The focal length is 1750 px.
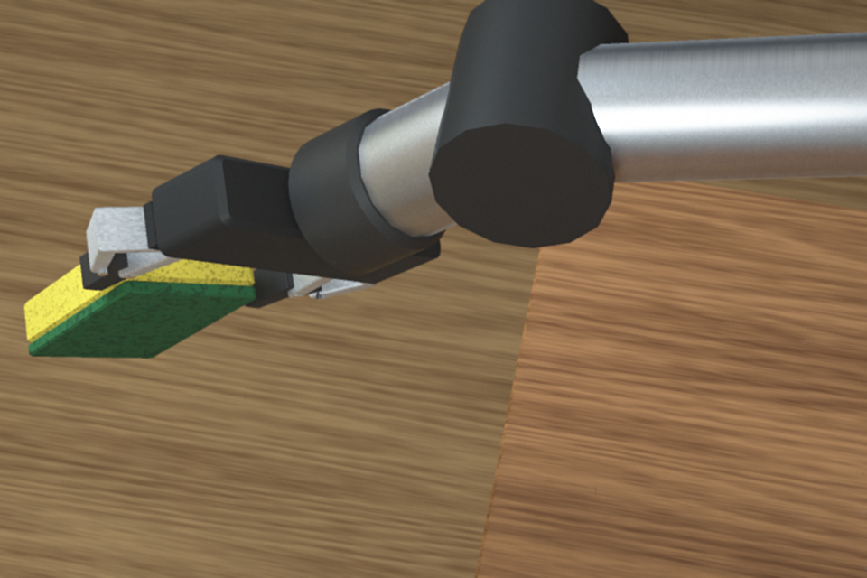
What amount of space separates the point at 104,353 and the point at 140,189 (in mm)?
1241

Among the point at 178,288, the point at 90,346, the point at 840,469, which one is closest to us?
the point at 178,288

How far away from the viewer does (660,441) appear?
0.949 m

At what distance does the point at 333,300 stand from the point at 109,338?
3.770 feet

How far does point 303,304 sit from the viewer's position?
1.986 meters

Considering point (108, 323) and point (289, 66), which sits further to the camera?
point (289, 66)

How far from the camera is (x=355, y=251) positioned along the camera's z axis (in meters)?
0.719

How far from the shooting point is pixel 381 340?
1958 millimetres

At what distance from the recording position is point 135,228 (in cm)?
73.3

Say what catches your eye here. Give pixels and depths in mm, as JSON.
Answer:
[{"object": "sponge", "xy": [135, 311], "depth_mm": 804}]

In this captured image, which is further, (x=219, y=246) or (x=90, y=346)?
(x=90, y=346)

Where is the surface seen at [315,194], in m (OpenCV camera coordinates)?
(-0.048, -0.039, 0.714)

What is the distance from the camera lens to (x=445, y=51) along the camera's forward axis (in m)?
2.243

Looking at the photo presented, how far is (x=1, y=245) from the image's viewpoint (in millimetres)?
2028

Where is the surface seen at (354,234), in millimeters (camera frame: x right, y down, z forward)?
(-32, -22, 711)

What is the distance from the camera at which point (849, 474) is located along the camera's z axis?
938 millimetres

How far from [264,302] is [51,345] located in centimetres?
10.4

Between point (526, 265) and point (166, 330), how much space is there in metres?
1.210
